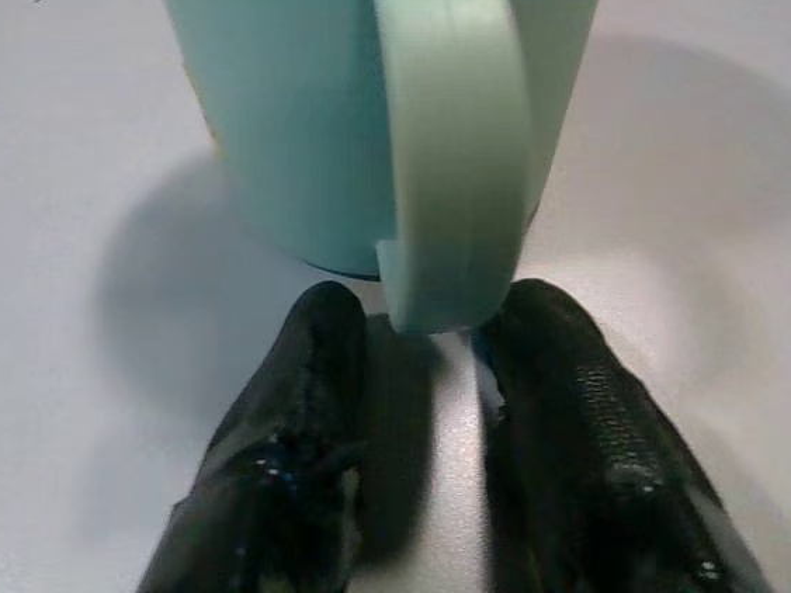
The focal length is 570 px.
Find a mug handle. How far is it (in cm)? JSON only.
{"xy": [444, 129], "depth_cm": 5.4}
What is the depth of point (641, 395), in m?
0.069
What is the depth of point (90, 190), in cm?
13.5
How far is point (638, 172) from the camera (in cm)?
12.9
